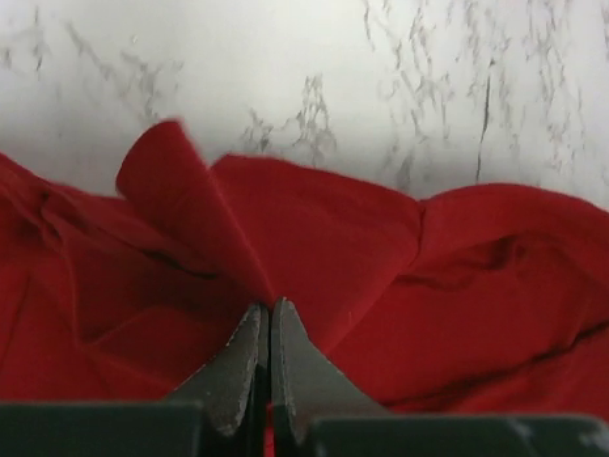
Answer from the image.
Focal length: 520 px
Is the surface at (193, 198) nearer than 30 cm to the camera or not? Yes.
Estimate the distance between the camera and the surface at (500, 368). 40.7 cm.
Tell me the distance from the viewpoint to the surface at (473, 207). 33.5 cm.
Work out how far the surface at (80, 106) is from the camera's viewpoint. 25.0 cm.
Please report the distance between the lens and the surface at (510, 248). 39.0 cm.
